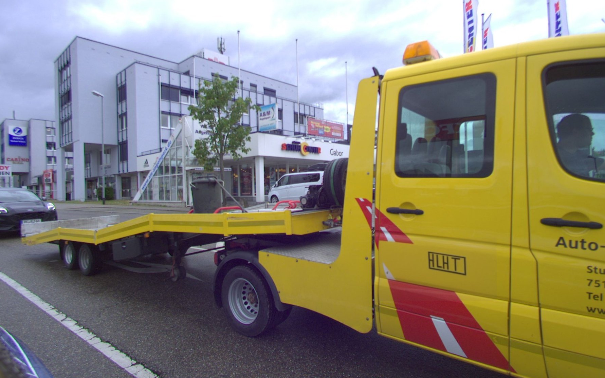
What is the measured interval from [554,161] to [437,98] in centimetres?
89

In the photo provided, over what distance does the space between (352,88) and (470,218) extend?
126 cm

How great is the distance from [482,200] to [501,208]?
0.11 metres

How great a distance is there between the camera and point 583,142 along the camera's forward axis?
186cm

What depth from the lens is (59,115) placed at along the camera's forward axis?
130ft

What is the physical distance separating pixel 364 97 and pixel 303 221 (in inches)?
55.5

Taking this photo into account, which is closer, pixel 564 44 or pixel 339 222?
pixel 564 44

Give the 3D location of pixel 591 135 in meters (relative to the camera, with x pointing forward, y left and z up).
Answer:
(1.80, -1.49, 0.27)

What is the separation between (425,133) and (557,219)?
33.7 inches

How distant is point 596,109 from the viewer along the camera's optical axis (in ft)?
5.61

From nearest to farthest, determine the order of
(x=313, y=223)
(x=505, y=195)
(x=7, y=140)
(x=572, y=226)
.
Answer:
(x=572, y=226) → (x=505, y=195) → (x=313, y=223) → (x=7, y=140)

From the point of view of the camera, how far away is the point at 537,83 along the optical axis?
195 centimetres

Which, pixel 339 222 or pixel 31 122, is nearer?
pixel 339 222

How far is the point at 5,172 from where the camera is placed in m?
52.6

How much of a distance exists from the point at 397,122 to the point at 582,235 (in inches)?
46.7

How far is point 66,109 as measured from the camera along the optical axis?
37624 millimetres

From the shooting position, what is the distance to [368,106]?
2588 mm

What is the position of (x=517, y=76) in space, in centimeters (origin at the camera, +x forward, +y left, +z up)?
(199, -125, 64)

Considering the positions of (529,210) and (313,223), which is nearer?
(529,210)

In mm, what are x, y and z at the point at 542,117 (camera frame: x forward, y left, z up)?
(1905, -1318, 381)

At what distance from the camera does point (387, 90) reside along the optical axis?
2465 mm

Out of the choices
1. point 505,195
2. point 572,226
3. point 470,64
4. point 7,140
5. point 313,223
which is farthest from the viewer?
point 7,140

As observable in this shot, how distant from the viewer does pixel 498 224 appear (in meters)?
2.00
